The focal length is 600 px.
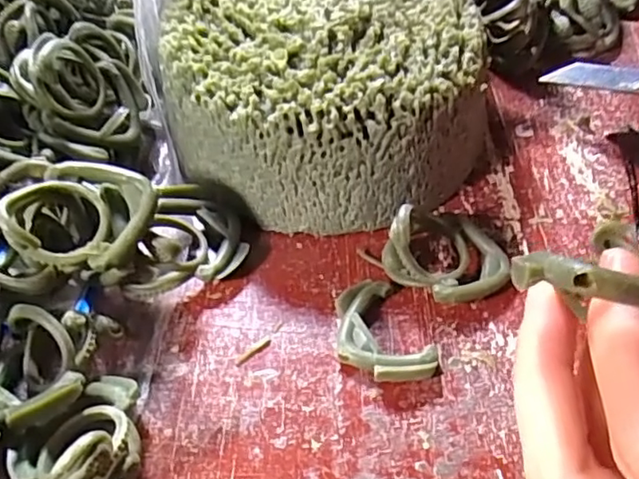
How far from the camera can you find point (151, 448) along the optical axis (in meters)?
0.158

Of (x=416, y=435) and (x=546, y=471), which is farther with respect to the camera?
(x=416, y=435)

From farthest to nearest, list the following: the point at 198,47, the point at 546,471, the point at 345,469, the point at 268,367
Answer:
1. the point at 198,47
2. the point at 268,367
3. the point at 345,469
4. the point at 546,471

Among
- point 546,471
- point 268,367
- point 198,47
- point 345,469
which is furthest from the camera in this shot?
point 198,47

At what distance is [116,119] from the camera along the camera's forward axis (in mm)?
214

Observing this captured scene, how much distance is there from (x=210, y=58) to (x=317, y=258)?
66 millimetres

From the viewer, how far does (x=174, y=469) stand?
15.4 cm

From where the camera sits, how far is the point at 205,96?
0.185 metres

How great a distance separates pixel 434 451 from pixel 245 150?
0.102 meters

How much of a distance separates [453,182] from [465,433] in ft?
0.290

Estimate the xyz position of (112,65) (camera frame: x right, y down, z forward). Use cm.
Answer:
(-6.7, -5.5, 21.8)

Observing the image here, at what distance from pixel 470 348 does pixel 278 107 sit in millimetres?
87

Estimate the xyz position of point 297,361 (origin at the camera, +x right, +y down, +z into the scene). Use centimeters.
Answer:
(-0.6, 3.5, 17.2)

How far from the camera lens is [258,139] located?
0.598ft

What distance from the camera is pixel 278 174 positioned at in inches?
7.38

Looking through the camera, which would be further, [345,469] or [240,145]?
[240,145]

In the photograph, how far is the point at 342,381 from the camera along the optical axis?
0.548 ft

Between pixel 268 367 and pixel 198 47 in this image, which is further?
pixel 198 47

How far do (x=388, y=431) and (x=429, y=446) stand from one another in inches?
0.47

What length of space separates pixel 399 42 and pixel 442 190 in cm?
4.7

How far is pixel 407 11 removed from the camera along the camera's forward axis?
20.3 cm

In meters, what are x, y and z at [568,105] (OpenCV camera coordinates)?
(0.097, -0.051, 0.237)

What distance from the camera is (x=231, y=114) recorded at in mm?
181
